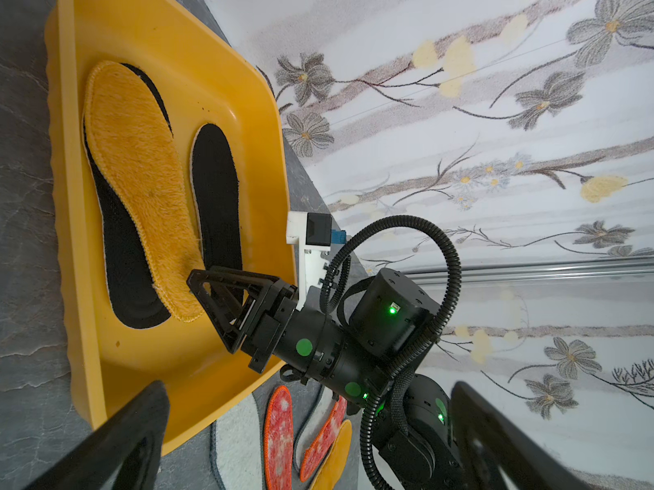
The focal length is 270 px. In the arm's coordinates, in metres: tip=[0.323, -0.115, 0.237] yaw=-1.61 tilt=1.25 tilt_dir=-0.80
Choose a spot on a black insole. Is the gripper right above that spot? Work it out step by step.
Black insole: pixel (120, 263)
Spot straight below the gripper: (21, 365)
Gap right in the picture ~ 0.043 m
Gap up in the picture ~ 0.074 m
Picture right, in the arm's axes = (cos(yaw), sin(yaw)) = (cos(-1.61), sin(-1.61)) = (-0.039, -0.999)
Picture up, in the arm's axes = (-sin(yaw), cos(yaw)) = (0.999, -0.039)
Move = gap right * picture right + gap up * picture up = 0.043 * (-0.039, -0.999) + 0.074 * (0.999, -0.039) = (0.072, -0.046) m
New position = tip + move = (0.323, -0.115) + (0.072, -0.046) = (0.395, -0.161) m
Length of the move = sqrt(0.072**2 + (-0.046)**2) = 0.085 m
Lined up (within 0.02 m)? 0.085 >= 0.02, so no
